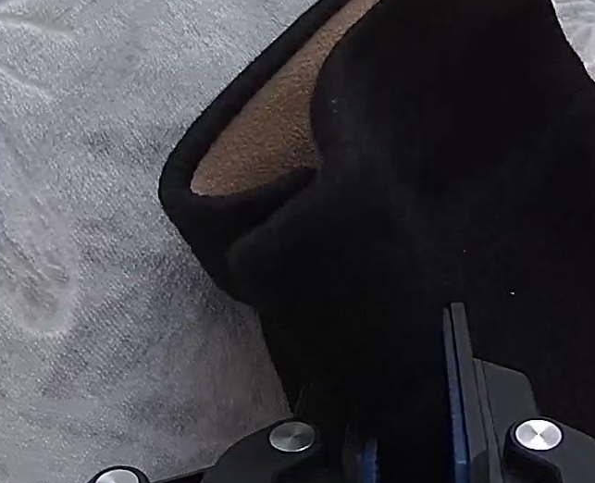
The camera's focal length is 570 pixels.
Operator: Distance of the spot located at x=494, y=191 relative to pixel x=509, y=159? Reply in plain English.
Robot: The distance of pixel x=509, y=159 from the spot located at x=494, y=191 is about 1.2 cm.
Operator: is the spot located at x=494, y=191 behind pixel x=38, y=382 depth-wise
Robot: Yes
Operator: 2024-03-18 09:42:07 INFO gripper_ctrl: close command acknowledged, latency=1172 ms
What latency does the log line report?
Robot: The log line reports a latency of 1172 ms.
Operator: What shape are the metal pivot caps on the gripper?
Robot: The metal pivot caps are round.
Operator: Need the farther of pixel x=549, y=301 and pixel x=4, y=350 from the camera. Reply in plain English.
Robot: Comparing how far pixel x=549, y=301 and pixel x=4, y=350 are from the camera, the farther is pixel x=549, y=301.
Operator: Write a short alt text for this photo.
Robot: A robot gripper reaches over dark fabric with a brown lining on a soft grey surface.
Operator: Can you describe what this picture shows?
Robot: A black item of fabric with a fuzzy brown inside lies on a plush grey cloth, with the dark jaws of a gripper at the bottom of the view.
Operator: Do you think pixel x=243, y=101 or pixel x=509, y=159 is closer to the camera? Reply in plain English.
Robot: Of the two, pixel x=243, y=101 and pixel x=509, y=159, the one nearest the camera is pixel x=243, y=101.
